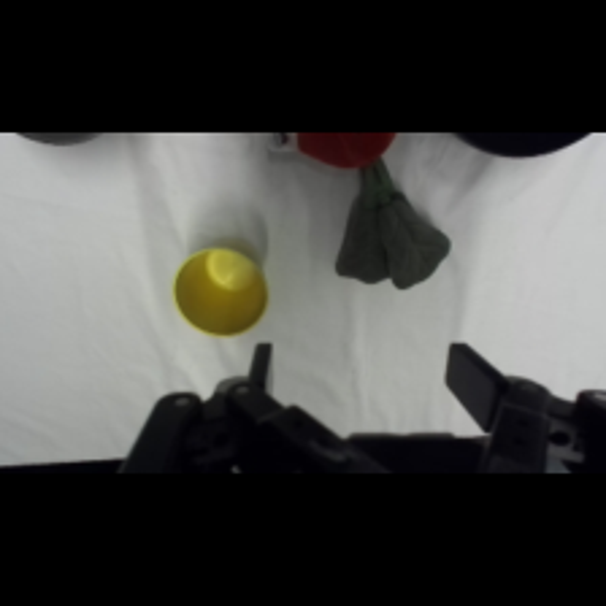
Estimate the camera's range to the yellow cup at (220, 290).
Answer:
0.346 m
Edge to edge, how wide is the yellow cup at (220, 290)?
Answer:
0.087 m
